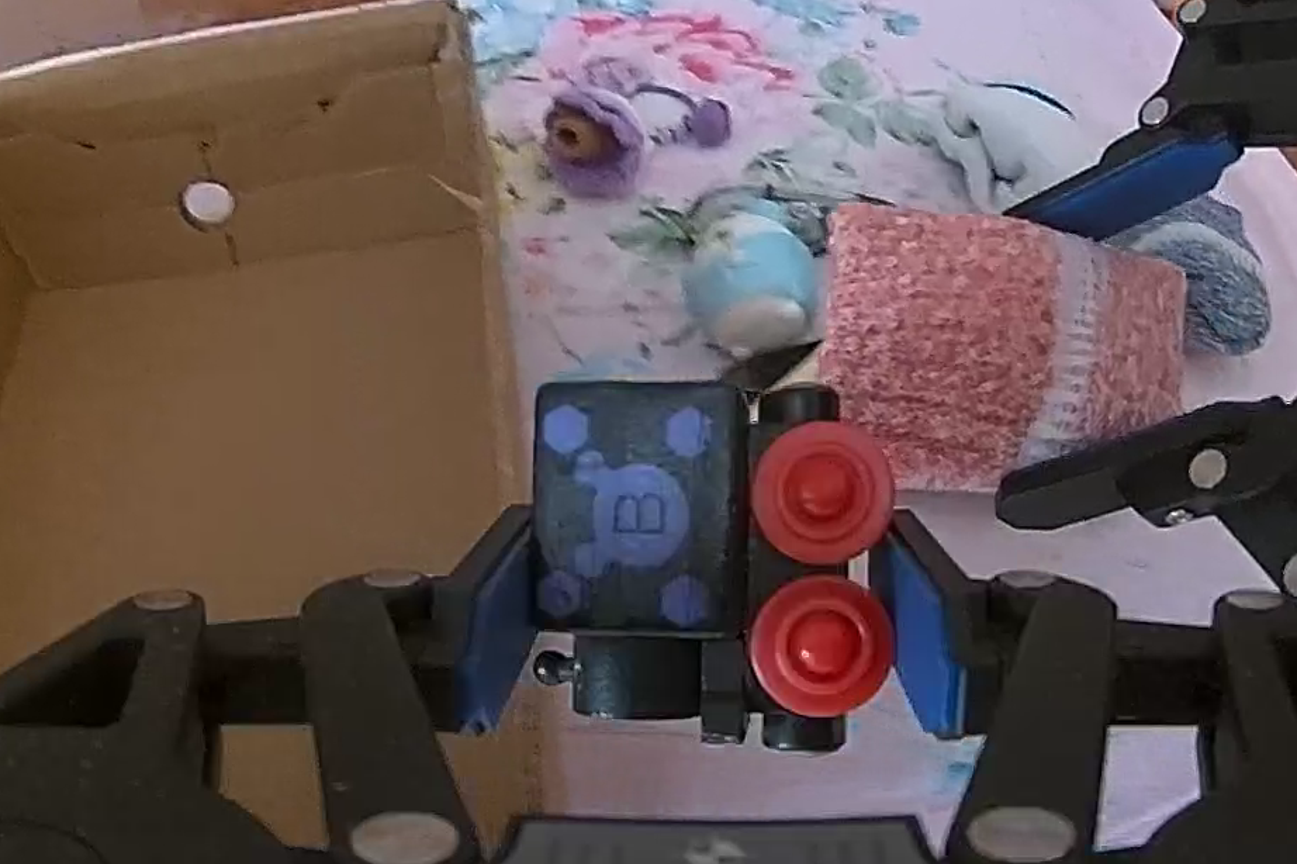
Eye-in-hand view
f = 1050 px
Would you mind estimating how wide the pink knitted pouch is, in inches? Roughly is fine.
2
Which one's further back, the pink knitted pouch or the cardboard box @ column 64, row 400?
cardboard box
